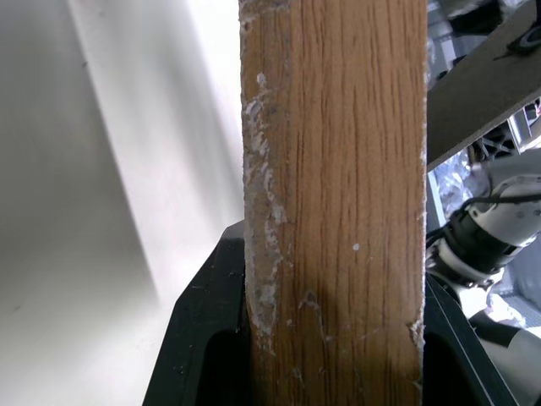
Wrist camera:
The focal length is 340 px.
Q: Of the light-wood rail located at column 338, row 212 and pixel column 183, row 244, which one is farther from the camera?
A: Pixel column 183, row 244
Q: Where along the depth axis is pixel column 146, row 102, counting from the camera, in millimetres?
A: 175 mm
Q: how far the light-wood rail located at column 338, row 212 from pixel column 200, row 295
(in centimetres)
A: 3.2 cm
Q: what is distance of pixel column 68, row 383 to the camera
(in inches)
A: 3.9 in
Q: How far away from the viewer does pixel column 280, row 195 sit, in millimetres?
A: 58 mm
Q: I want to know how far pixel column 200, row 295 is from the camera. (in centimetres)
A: 6.6 cm
